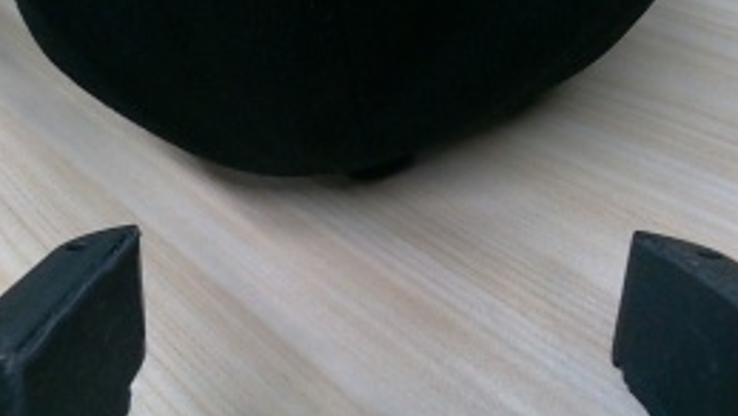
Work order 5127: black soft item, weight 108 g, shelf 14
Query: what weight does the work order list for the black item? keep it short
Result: 108 g
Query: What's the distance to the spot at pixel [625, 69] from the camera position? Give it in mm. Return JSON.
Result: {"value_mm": 194}
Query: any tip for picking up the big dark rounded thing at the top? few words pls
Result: Pinch its edge lightly
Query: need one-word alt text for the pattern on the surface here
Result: Woodgrain
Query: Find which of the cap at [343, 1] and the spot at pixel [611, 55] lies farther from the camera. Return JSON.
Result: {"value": "spot at pixel [611, 55]"}
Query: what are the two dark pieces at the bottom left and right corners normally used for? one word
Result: Grasping
